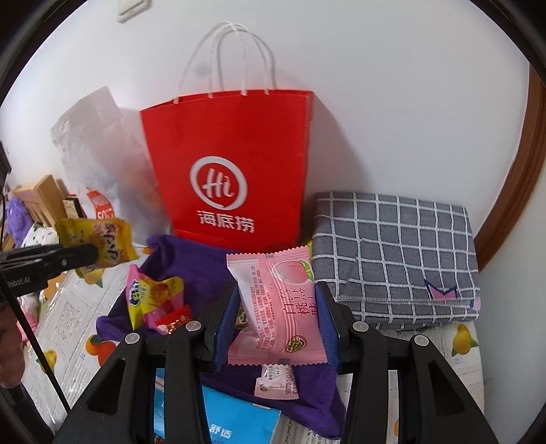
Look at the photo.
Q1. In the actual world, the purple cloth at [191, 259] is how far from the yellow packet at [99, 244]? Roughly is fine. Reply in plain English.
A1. 0.22 metres

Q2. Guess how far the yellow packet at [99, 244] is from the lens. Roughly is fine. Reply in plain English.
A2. It's 0.14 metres away.

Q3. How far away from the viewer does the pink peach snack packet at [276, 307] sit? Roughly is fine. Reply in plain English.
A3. Roughly 0.10 metres from the viewpoint.

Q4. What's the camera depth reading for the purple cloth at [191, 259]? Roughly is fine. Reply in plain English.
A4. 0.35 metres, roughly.

